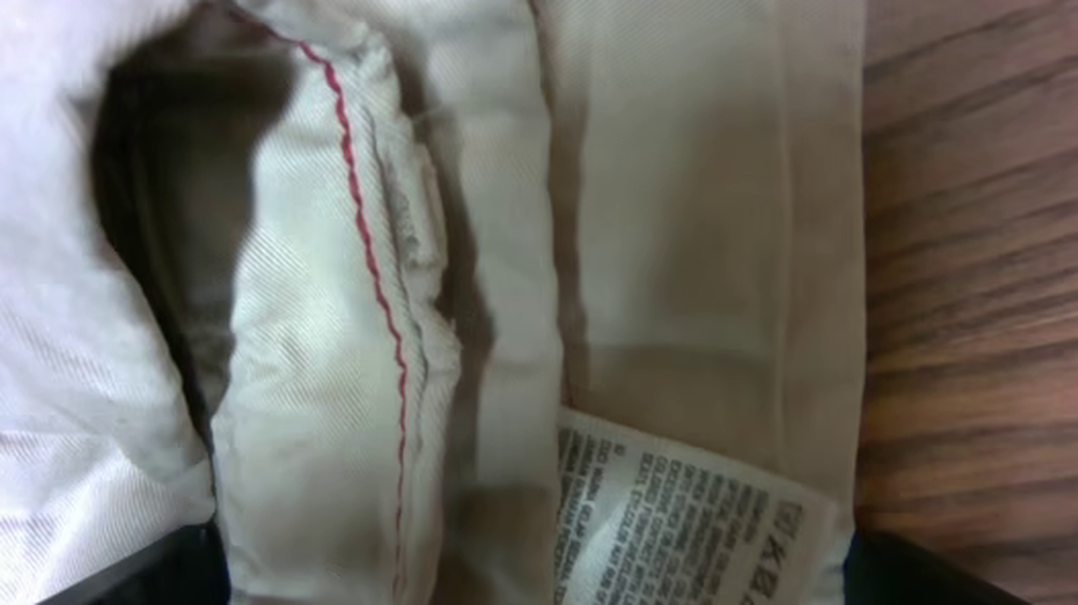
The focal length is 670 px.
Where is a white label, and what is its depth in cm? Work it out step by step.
Pixel: (692, 532)
Endpoints: (555, 551), (814, 563)
Size in the image = √((814 - 555)² + (563 - 551)²) = 259 px
True size ≈ 3.3 cm
Depth = focal length × true size / size in the image = 670 × 3.3 / 259 = 8.5 cm
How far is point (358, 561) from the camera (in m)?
0.087
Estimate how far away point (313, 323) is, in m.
0.085
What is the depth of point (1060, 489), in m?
0.091
